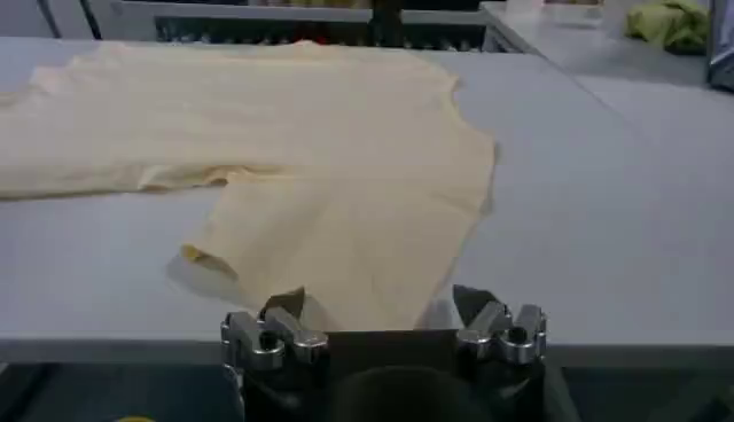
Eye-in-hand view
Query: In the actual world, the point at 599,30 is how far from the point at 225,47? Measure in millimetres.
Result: around 835 mm
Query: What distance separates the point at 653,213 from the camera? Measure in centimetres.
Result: around 31.7 cm
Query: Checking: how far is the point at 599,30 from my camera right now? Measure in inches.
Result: around 34.8 in
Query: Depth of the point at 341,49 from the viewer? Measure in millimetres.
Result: around 659 mm
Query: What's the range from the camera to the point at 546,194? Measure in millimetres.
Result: around 335 mm
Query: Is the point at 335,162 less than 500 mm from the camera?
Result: yes
